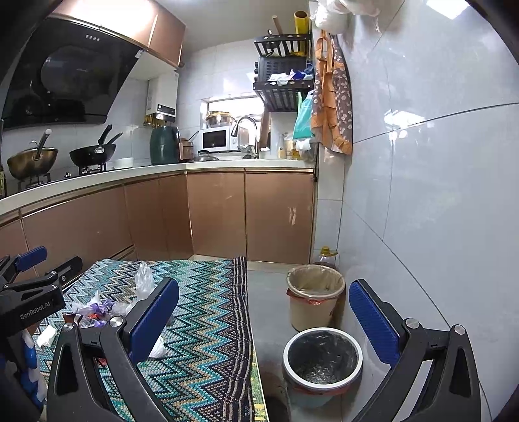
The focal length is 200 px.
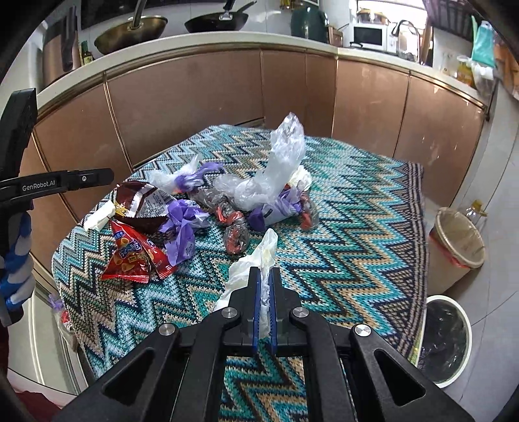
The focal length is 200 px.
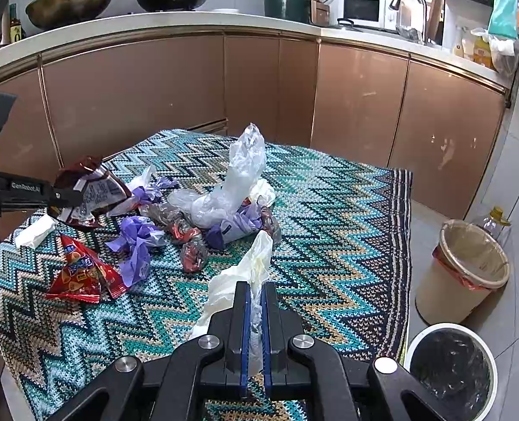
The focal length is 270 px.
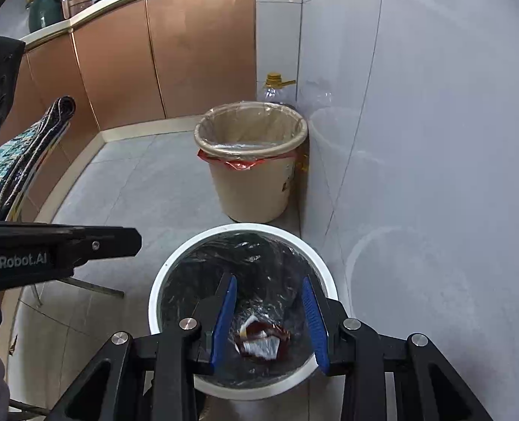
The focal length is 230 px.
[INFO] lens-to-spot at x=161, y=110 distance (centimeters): 97.7
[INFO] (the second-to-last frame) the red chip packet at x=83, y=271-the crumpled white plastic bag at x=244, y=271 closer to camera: crumpled white plastic bag
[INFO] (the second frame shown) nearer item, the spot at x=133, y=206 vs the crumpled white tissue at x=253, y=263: crumpled white tissue at x=253, y=263
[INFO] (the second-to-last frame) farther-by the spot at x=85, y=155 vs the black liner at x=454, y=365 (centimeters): 17.0
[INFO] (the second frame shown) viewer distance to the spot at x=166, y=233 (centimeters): 26.0
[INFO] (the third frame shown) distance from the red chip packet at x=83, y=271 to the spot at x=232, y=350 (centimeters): 24.0
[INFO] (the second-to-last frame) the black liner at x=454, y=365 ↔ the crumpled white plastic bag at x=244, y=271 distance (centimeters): 62.5
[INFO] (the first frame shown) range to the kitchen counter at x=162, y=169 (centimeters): 107.2
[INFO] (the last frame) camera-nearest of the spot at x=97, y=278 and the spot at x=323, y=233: spot at x=323, y=233
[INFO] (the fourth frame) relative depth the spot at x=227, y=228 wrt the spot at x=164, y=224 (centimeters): -35.2
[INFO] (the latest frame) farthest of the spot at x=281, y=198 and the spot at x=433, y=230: spot at x=281, y=198
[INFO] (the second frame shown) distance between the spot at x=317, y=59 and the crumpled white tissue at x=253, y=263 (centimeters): 111.5
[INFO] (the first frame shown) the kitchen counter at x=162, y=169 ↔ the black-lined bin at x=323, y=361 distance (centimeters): 127.4
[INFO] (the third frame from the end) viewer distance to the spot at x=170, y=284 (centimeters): 20.5
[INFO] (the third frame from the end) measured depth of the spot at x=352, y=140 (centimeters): 111.7
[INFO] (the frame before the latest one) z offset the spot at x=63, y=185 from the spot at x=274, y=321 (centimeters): 14.9
